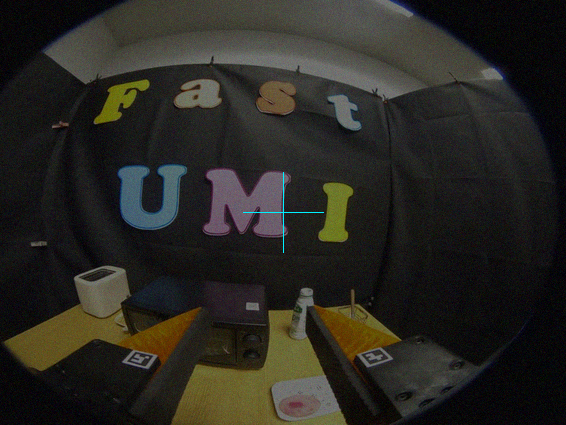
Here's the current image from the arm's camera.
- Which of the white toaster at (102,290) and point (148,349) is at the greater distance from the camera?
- the white toaster at (102,290)
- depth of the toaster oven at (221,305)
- 16.1 inches
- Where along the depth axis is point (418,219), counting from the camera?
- 35.5 inches
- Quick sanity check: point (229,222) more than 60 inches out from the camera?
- no
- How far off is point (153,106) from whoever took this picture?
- 29.3 inches
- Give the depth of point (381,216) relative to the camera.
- 40.2 inches
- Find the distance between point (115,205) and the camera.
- 27.5 inches
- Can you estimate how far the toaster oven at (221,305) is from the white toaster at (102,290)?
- 17.1 inches
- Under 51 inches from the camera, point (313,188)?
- yes
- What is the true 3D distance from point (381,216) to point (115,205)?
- 51.2 inches
